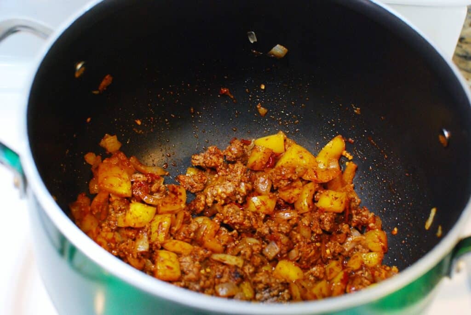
* **the point at (342, 254) distance from lens:** 0.378 metres
* **closer one (the chopped onion near (147, 168), the point at (469, 56)):** the chopped onion near (147, 168)
* **closer to camera (the diced potato near (297, 158) vs the point at (66, 47)):** the point at (66, 47)
* **point-to-point distance the diced potato near (297, 158)–the chopped onion near (147, 168):** 0.087 metres
